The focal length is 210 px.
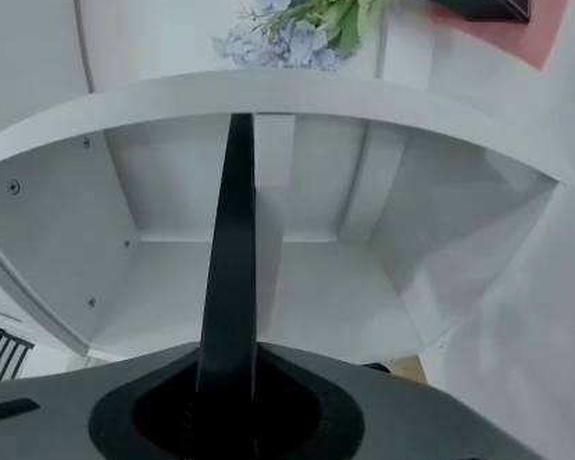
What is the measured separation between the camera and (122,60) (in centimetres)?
20.0

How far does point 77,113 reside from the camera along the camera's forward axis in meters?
0.053

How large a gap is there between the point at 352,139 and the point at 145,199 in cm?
38.8

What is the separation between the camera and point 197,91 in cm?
6.3

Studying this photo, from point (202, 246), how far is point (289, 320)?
0.224 m

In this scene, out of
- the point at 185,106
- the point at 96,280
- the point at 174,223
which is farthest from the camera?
the point at 174,223

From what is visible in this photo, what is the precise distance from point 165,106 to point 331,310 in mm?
324

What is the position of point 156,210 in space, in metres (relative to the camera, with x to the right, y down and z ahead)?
(-0.254, -0.040, 0.356)

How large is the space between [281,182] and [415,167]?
0.319 meters

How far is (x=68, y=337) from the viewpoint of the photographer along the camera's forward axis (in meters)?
0.169

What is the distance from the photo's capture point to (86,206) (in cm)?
21.2

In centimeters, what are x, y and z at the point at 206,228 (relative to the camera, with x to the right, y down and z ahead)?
(-16.3, -0.3, 40.0)

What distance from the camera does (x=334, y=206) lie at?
16.33 inches

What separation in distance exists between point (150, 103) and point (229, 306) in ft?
0.289

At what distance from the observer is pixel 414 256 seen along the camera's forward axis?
1.076 ft

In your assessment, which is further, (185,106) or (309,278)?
(309,278)

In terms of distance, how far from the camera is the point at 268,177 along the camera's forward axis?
9.4 cm

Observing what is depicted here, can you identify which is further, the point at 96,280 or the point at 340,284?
the point at 340,284

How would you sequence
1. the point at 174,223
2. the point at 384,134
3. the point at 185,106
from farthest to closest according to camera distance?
the point at 174,223 → the point at 384,134 → the point at 185,106

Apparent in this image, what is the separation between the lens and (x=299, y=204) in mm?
401

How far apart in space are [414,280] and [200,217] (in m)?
0.394

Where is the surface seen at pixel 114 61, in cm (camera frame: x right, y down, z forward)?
(-24.2, -26.3, 19.7)

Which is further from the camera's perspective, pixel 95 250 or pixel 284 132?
pixel 95 250
